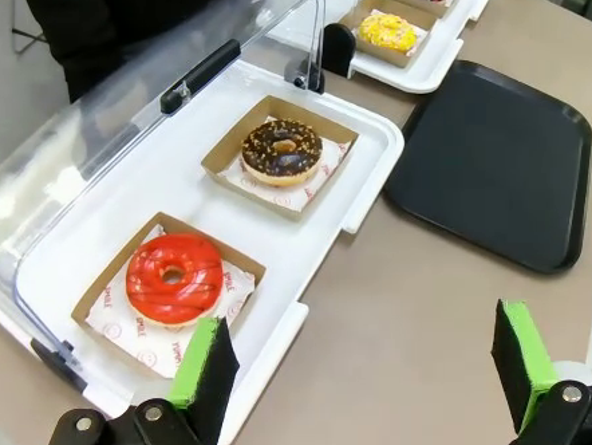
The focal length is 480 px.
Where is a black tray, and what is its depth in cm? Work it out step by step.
Pixel: (493, 164)
Edge pixels: (405, 122), (586, 204)
Span in the image = sqrt((586 - 405)^2 + (204 - 122)^2) = 199 px
Real span: about 26.7 cm
Distance from the camera = focal length * real span / span in the image = 480 * 26.7 / 199 = 64.4 cm
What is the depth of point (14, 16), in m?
1.903
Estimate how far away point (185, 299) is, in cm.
40.3
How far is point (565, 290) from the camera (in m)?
0.505
